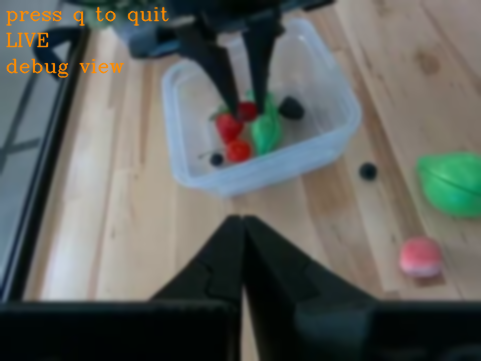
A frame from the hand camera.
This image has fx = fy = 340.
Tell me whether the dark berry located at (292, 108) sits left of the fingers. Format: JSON {"result": false}
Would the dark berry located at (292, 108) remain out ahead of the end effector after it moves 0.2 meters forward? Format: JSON {"result": true}
